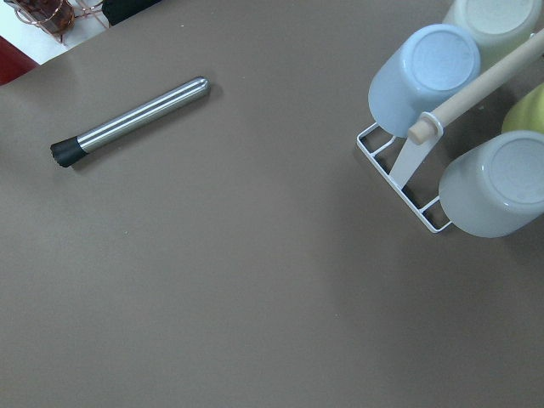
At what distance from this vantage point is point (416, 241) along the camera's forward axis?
1.355 feet

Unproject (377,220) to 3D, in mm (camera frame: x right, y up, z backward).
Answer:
(113, -15, -424)

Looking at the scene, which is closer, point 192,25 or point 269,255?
point 269,255

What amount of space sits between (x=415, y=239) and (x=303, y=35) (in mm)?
276

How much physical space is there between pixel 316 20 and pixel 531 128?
29.5 cm

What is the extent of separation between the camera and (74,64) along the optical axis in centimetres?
53.1

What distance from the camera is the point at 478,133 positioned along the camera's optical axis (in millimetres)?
424

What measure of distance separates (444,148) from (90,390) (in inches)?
18.63

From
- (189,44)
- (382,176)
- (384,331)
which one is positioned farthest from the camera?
(189,44)

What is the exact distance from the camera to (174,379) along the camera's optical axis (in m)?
0.427

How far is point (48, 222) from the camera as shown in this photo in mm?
491

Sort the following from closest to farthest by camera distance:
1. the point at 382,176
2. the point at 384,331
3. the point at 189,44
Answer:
the point at 384,331, the point at 382,176, the point at 189,44

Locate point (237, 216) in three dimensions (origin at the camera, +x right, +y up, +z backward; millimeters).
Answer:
(-40, -11, -451)

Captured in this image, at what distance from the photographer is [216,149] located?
0.472 meters

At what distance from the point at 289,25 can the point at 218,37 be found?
0.091 metres

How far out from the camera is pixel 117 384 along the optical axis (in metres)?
0.436

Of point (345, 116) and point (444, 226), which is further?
point (345, 116)

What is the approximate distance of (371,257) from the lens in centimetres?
41.8

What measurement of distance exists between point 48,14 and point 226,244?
0.485 meters

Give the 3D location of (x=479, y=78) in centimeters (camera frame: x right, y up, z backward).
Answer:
(13.6, 8.4, -25.9)

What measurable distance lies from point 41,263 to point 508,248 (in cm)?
52.7

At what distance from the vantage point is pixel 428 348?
0.391 meters
